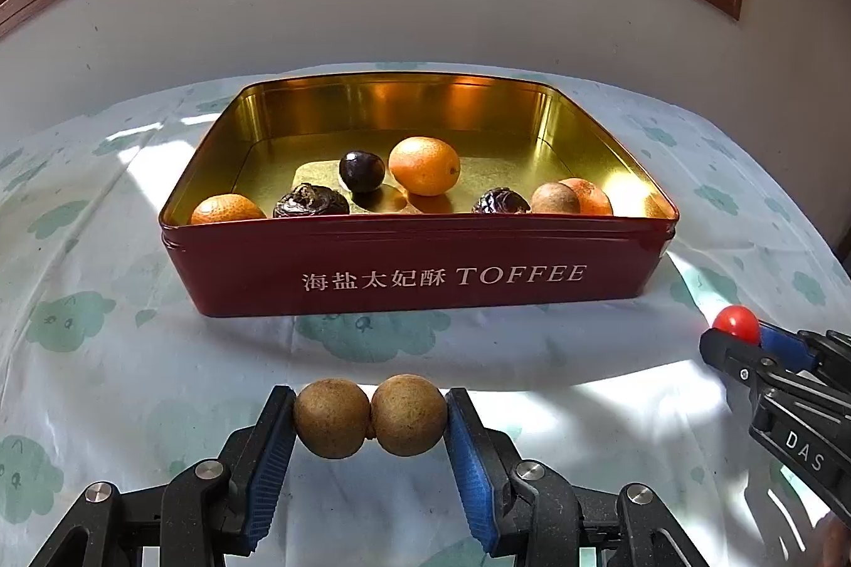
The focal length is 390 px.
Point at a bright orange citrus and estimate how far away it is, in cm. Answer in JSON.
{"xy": [423, 164], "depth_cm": 20.0}
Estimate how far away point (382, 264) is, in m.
0.15
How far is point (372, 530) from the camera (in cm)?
10.8
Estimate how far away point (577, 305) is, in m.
0.17
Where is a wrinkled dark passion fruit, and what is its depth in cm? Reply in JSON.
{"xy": [308, 200], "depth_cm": 17.9}
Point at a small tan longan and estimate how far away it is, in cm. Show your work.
Position in the image: (409, 407)
Edge pixels: (370, 415), (446, 415)
Span in the image = 446 − 370 = 76 px
True span ≈ 2.1 cm
Distance = focal length × true span ÷ span in the image = 390 × 2.1 ÷ 76 = 10.8 cm
